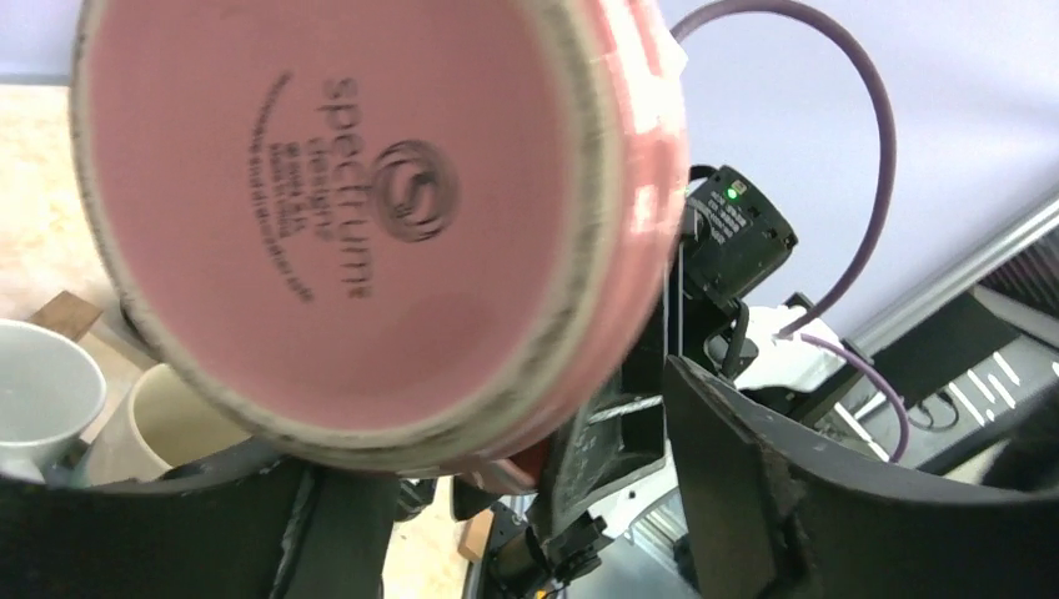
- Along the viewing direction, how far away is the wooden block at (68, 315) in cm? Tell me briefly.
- 41.2 cm, roughly.
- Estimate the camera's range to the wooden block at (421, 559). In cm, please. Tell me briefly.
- 54.9 cm.
